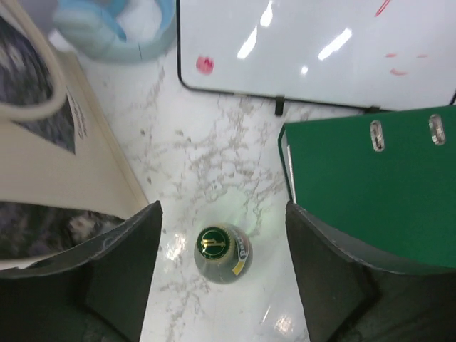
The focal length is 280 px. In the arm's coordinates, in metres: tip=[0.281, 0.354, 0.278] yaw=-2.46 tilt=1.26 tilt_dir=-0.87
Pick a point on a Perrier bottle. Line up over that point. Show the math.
Perrier bottle: pixel (224, 256)
Where the gripper would land: (229, 234)
Error right in the image ≈ -0.005 m
Error up in the image ≈ -0.015 m
Image right, in the arm's axes = (cos(yaw), sin(yaw)) = (cos(-2.46), sin(-2.46)) = (-0.777, -0.630)
Image up, in the arm's axes = (-sin(yaw), cos(yaw)) = (0.630, -0.777)
Move = error right · image right + error up · image up = -0.005 · (-0.777, -0.630) + (-0.015) · (0.630, -0.777) = (-0.006, 0.015) m
Goal = tip + move = (0.281, 0.354) + (-0.006, 0.015) = (0.275, 0.369) m
Length of the move = √((-0.006)² + 0.015²) = 0.016 m
Already lined up (within 0.02 m)? 0.016 < 0.02, so yes
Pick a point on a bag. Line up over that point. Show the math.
Bag: pixel (70, 188)
Where the gripper would land: (229, 234)
Error right in the image ≈ -0.177 m
Error up in the image ≈ 0.063 m
Image right, in the arm's axes = (cos(yaw), sin(yaw)) = (cos(-2.46), sin(-2.46)) = (-0.777, -0.630)
Image up, in the arm's axes = (-sin(yaw), cos(yaw)) = (0.630, -0.777)
Move = error right · image right + error up · image up = -0.177 · (-0.777, -0.630) + 0.063 · (0.630, -0.777) = (0.177, 0.063) m
Goal = tip + move = (0.281, 0.354) + (0.177, 0.063) = (0.458, 0.417) m
Length of the move = √(0.177² + 0.063²) = 0.188 m
Already lined up (within 0.02 m)? 0.188 ≥ 0.02, so no
